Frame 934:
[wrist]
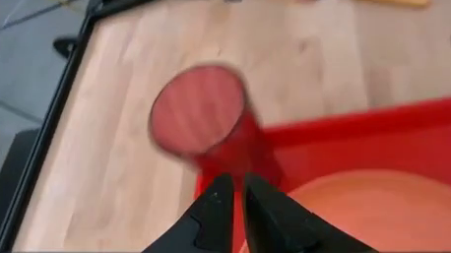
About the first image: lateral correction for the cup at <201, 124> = left: 2 centimetres
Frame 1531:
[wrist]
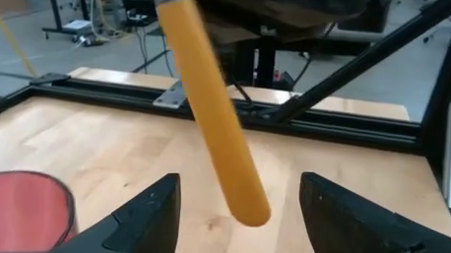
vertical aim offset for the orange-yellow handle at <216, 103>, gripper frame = up: 3 centimetres
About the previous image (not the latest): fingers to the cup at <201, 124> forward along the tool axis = 19 centimetres
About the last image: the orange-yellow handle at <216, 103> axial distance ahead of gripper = 1 centimetre
